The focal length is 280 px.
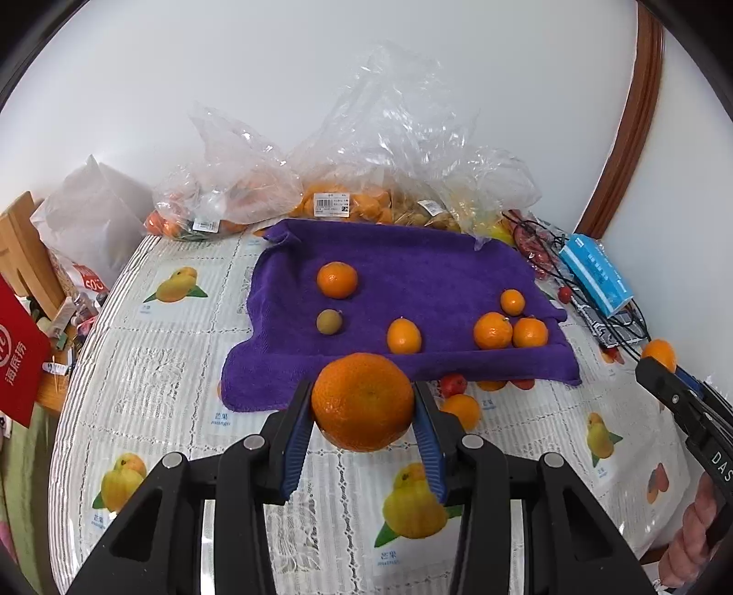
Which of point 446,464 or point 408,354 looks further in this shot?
point 408,354

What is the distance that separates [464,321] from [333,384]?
246 mm

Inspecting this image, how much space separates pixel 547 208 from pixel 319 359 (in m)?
0.651

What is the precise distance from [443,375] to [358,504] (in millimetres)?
134

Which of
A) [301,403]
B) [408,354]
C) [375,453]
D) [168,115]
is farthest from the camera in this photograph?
[168,115]

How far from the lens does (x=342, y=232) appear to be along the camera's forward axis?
1.162 feet

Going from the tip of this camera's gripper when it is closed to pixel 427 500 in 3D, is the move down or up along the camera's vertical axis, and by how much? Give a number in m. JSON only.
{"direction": "down", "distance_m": 0.107}

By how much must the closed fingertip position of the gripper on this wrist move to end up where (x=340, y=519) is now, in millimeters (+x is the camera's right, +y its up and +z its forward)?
(-16, -112, 35)

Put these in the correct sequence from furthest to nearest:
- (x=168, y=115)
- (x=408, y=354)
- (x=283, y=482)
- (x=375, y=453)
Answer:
1. (x=168, y=115)
2. (x=408, y=354)
3. (x=375, y=453)
4. (x=283, y=482)

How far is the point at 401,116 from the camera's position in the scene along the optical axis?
367mm

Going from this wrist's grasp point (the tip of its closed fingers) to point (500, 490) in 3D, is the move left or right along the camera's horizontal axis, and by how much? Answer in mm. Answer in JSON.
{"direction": "right", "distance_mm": 35}

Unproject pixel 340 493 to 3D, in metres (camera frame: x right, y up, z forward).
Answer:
(-0.016, -0.131, 0.181)

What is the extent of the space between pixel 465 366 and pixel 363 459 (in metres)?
0.121

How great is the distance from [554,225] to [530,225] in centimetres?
15.6

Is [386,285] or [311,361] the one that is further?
[386,285]

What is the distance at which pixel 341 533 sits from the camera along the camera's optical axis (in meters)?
0.158

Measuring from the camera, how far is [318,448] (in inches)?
7.99

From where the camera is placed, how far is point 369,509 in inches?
6.86

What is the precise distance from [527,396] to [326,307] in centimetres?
23.7

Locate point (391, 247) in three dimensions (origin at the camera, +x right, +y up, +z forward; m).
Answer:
(0.040, 0.096, 0.374)

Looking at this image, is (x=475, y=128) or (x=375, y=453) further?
(x=475, y=128)

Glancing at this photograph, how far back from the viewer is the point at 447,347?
0.282 m

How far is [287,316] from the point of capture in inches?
10.06

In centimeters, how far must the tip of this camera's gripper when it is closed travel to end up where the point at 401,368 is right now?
10.4

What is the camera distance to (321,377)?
0.352 ft

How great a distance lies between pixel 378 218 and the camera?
0.410 metres

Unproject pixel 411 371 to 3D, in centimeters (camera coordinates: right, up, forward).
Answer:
(4.1, -4.6, 23.3)
